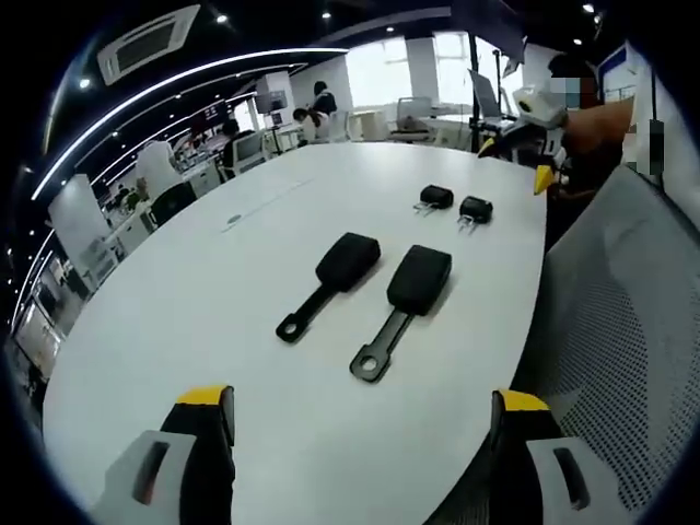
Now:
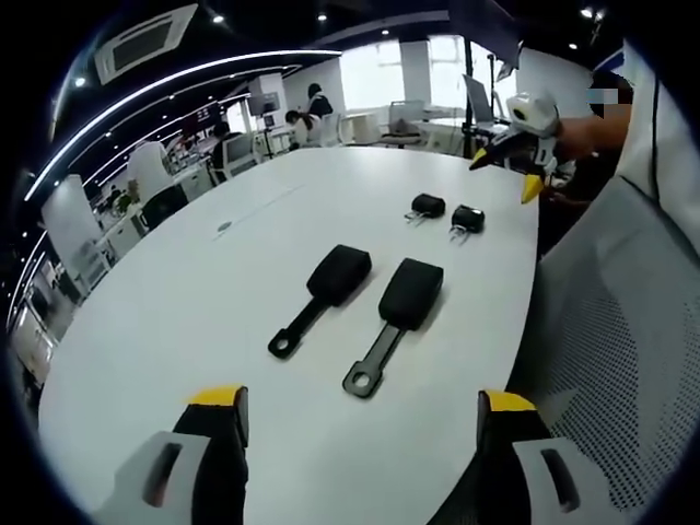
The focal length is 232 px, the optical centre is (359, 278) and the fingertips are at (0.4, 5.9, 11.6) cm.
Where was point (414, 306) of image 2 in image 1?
[422, 291]
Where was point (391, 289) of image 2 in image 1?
[399, 275]
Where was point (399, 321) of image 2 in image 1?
[407, 306]
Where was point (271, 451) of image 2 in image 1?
[275, 433]
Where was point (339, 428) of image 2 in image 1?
[345, 411]
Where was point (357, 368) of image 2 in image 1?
[364, 351]
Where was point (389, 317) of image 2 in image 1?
[398, 303]
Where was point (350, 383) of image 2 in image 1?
[357, 366]
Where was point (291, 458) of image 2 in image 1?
[295, 441]
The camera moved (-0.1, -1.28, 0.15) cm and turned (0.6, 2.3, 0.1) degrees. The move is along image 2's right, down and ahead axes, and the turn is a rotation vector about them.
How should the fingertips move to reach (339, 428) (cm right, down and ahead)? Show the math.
Same point in image 1: (345, 411)
Lens distortion: too large to triangulate
Depth: about 16.1 cm
Right of the camera: about -1.6 cm
Down from the camera: about 12.3 cm
From the fingertips = (right, down, depth) - fingertips = (-1.6, 12.3, 16.1) - (0.4, 5.9, 11.6) = (-2.0, 6.4, 4.5) cm
Between the fingers? no
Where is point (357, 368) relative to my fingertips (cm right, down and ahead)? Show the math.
Same point in image 1: (364, 351)
Lens distortion: too large to triangulate
Depth: about 19.5 cm
Right of the camera: about -0.2 cm
Down from the camera: about 8.0 cm
From the fingertips = (right, down, depth) - fingertips = (-0.2, 8.0, 19.5) - (0.4, 5.9, 11.6) = (-0.6, 2.1, 7.9) cm
Between the fingers? no
